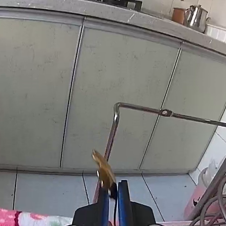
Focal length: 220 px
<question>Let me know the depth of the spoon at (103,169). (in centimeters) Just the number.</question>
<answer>12.0</answer>
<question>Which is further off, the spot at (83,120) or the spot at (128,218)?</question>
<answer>spot at (83,120)</answer>
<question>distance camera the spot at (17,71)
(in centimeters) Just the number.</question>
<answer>75.3</answer>
